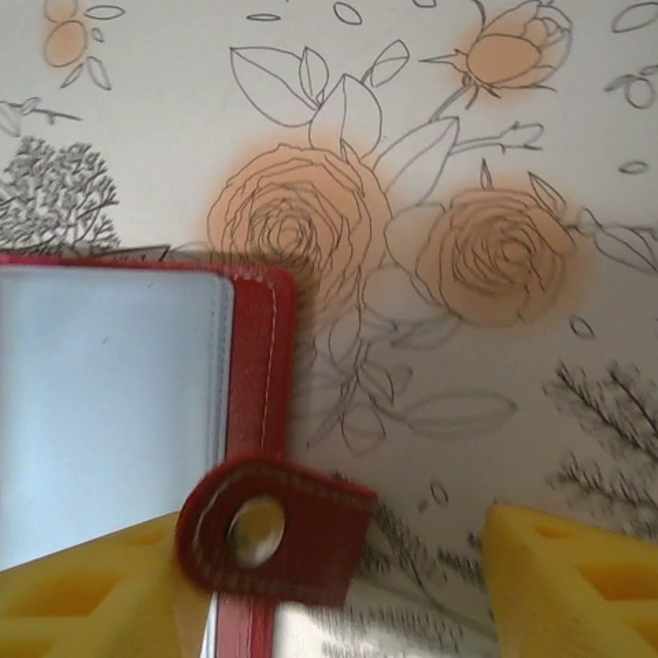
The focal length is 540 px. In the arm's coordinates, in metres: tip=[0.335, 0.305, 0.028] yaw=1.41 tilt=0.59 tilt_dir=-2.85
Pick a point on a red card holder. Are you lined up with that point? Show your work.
Red card holder: pixel (263, 318)
Spot straight below the gripper: (354, 526)
Offset right in the picture ~ -0.020 m
Offset up in the picture ~ 0.039 m
Picture right, in the arm's axes = (cos(yaw), sin(yaw)) = (cos(1.41), sin(1.41)) = (0.160, 0.987)
Picture up, in the arm's axes = (-sin(yaw), cos(yaw)) = (-0.987, 0.160)
Move = offset right * picture right + offset up * picture up = -0.020 * (0.160, 0.987) + 0.039 * (-0.987, 0.160) = (-0.042, -0.014) m
Target = tip + move = (0.335, 0.305) + (-0.042, -0.014) = (0.293, 0.291) m
Distance to move = sqrt((-0.042)**2 + (-0.014)**2) = 0.044 m
Lined up (within 0.02 m)? 0.044 >= 0.02, so no
